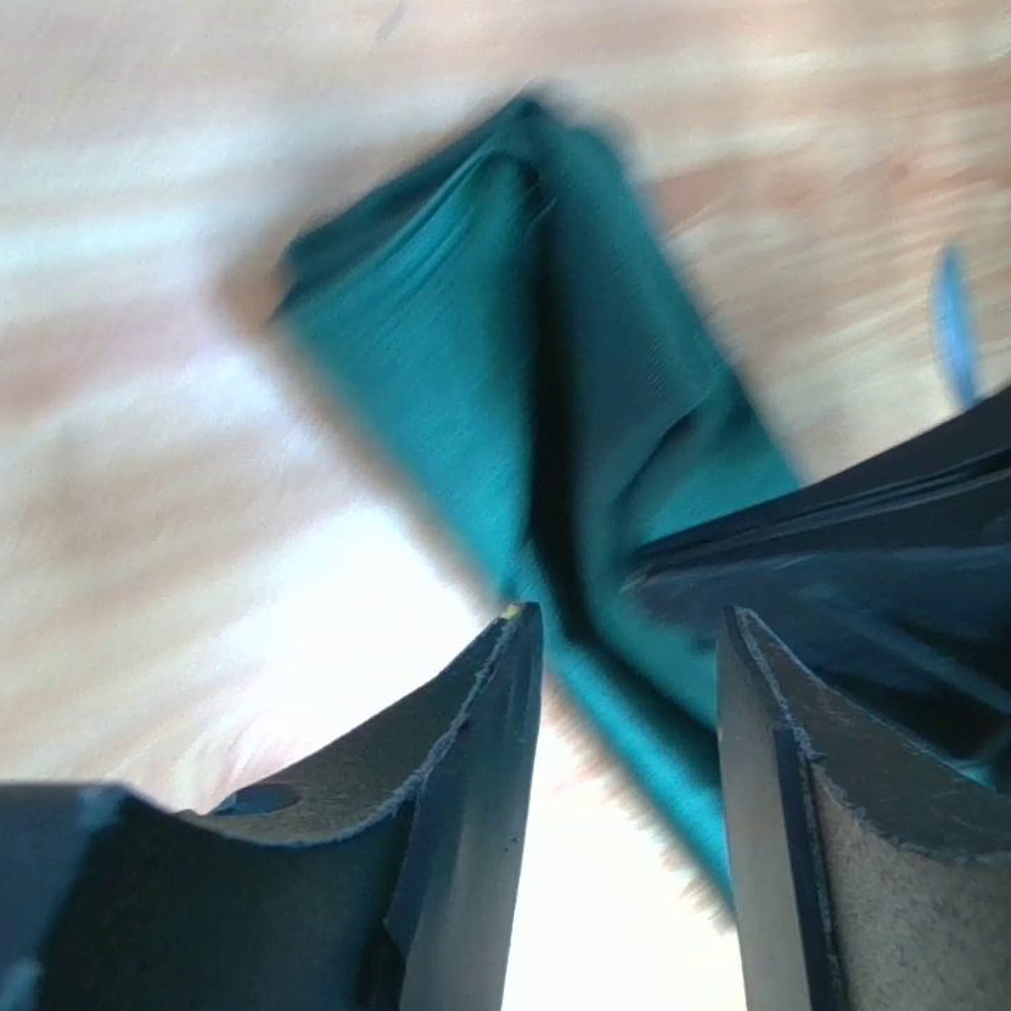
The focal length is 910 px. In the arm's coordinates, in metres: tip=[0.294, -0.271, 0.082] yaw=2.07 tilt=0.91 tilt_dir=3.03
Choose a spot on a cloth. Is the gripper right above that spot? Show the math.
Cloth: pixel (492, 318)
Where the gripper would land: (438, 551)
Gap right in the picture ≈ 0.009 m
Gap up in the picture ≈ 0.052 m
Picture right, in the arm's axes = (cos(yaw), sin(yaw)) = (cos(2.07), sin(2.07)) = (-0.479, 0.878)
Picture up, in the arm's axes = (-sin(yaw), cos(yaw)) = (-0.878, -0.479)
Move = gap right × picture right + gap up × picture up = 0.009 × (-0.479, 0.878) + 0.052 × (-0.878, -0.479) = (-0.050, -0.017) m
Target = tip + move = (0.294, -0.271) + (-0.050, -0.017) = (0.244, -0.288) m
Distance to move = √((-0.050)² + (-0.017)²) = 0.053 m
Lined up (within 0.02 m)? 0.053 ≥ 0.02, so no
